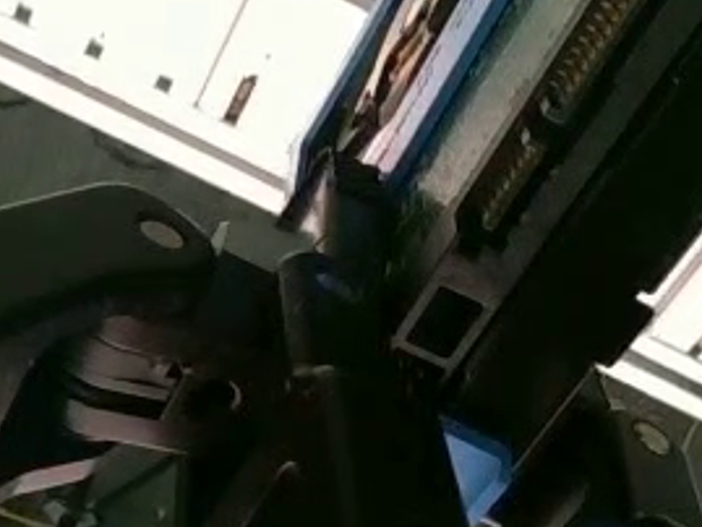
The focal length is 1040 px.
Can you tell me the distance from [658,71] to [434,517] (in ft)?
0.166

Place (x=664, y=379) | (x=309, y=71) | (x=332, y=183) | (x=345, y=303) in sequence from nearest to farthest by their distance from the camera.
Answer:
(x=345, y=303) < (x=332, y=183) < (x=309, y=71) < (x=664, y=379)

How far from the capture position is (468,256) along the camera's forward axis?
11.4 centimetres

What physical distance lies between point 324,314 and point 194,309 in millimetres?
14

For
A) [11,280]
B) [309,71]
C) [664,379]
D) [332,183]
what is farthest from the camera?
[664,379]

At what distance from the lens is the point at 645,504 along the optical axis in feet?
0.358

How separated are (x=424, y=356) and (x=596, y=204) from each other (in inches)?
0.99

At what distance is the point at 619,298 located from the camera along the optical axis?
0.376ft

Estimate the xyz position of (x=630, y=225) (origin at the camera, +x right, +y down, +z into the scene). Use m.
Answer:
(0.030, -0.004, 0.110)

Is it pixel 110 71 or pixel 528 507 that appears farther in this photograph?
pixel 110 71

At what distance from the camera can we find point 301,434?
0.091 metres

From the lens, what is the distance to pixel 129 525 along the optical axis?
1757 millimetres

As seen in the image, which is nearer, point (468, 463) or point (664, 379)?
point (468, 463)

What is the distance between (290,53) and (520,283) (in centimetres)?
46.5

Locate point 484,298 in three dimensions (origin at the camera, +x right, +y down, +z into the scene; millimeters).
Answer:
(15, 4, 115)

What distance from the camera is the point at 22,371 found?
0.309 ft

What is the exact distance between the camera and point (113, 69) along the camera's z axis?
569 mm

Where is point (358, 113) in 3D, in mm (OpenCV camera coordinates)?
(1, -26, 182)

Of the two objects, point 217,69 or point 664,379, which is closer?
point 217,69

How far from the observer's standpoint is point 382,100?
0.174m

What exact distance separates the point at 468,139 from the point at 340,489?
0.183 ft

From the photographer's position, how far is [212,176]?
1.950 ft

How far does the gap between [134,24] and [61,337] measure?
0.488 meters
